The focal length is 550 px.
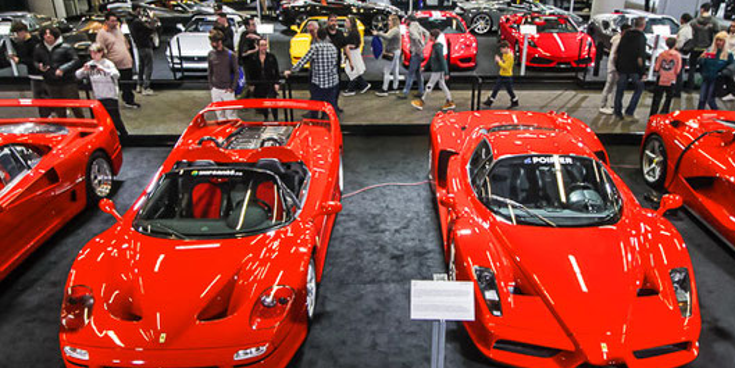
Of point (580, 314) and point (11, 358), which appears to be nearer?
point (580, 314)

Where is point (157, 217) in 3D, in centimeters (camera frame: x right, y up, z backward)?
(-165, -26, -438)

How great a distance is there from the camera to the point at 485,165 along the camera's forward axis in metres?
4.81

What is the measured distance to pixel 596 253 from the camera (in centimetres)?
386

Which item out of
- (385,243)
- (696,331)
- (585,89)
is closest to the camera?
(696,331)

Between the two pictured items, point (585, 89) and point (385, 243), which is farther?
point (585, 89)

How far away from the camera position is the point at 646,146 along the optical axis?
22.5 feet

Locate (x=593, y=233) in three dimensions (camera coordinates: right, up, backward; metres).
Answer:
(1.69, -0.37, -4.05)

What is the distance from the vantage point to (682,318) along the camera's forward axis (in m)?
3.44

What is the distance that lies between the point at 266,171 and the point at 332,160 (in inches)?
46.6

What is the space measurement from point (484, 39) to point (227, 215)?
1296 cm

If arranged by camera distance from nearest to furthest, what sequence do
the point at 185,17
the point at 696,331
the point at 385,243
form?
1. the point at 696,331
2. the point at 385,243
3. the point at 185,17

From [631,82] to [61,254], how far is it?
8423 mm

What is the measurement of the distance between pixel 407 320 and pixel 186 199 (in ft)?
6.68

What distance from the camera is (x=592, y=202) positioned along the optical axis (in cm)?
442

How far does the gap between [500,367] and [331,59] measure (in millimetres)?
5433

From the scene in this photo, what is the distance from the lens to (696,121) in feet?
20.2

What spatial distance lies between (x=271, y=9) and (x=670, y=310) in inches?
832

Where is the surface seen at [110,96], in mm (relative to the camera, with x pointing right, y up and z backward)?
(-3521, 1198, -7696)

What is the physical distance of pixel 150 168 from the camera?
751 centimetres

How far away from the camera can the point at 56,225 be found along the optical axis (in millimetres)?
5594

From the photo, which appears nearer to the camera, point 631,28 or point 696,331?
point 696,331

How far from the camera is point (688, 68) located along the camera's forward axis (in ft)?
35.4
